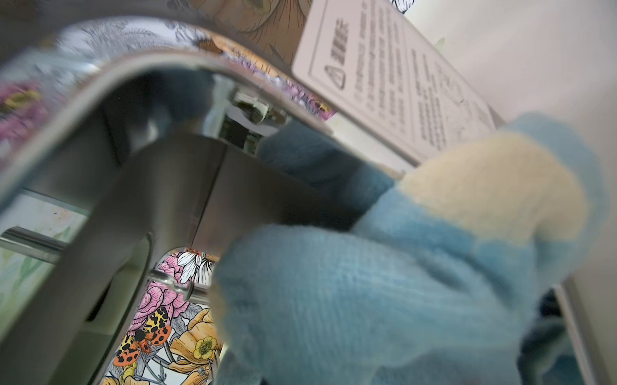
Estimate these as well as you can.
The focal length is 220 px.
<question>In terms of depth, which comes first from the camera: the spot at (563, 25) or the spot at (307, 40)? Reply in plain English.</question>
<answer>In this photo, of the spot at (563, 25) and the spot at (307, 40), the one closer to the camera is the spot at (307, 40).</answer>
<question>Which lies at the greater depth: the spot at (159, 301) or the spot at (429, 141)? Reply in plain English.</question>
<answer>Between the spot at (159, 301) and the spot at (429, 141), the one lying at greater depth is the spot at (159, 301).</answer>
<question>Seen from the camera, which is farther off, the spot at (406, 40) or the spot at (403, 194)? Reply in plain English.</question>
<answer>Seen from the camera, of the spot at (406, 40) and the spot at (403, 194) the further one is the spot at (406, 40).</answer>
<question>Can you tell how far the spot at (429, 194) is from the camera? Reply in plain English.</question>
<answer>The camera is separated from the spot at (429, 194) by 5.8 centimeters.</answer>
<question>Work out how far the spot at (406, 40) is from the spot at (429, 141). Reply in plain English.</question>
<answer>The actual distance between the spot at (406, 40) and the spot at (429, 141) is close to 4.6 centimeters.</answer>
<question>distance the spot at (429, 194) and the spot at (403, 194)
Reply in plain English.</question>
<answer>As the crow flies, the spot at (429, 194) to the spot at (403, 194) is 0.6 centimeters.</answer>
